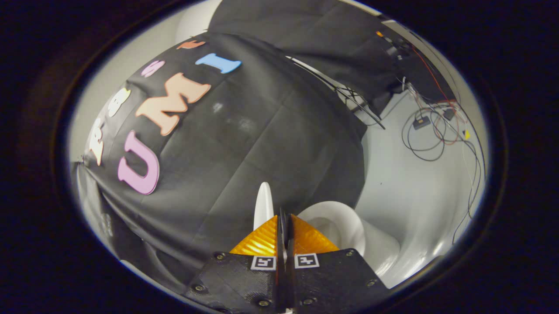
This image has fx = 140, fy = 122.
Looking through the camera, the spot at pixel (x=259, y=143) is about 0.664m away.
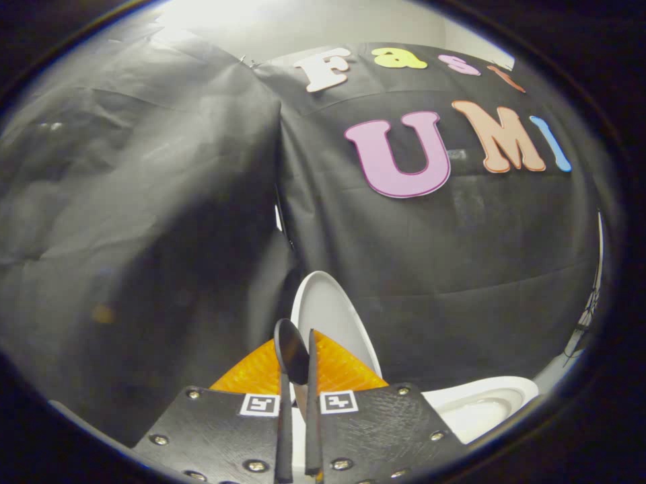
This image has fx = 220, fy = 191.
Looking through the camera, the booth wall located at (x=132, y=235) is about 0.239m away.
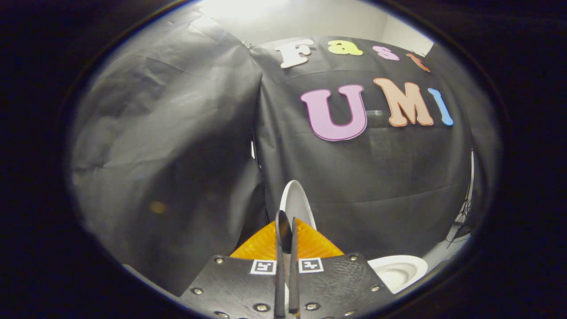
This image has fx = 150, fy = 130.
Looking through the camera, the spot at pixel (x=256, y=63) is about 0.745m away.
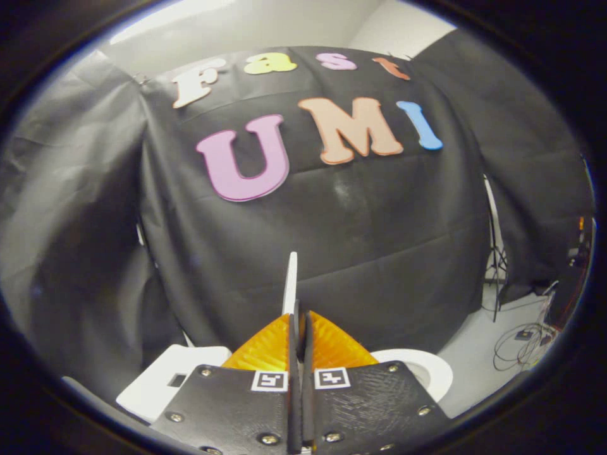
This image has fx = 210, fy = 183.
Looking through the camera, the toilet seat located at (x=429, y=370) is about 0.298m away.
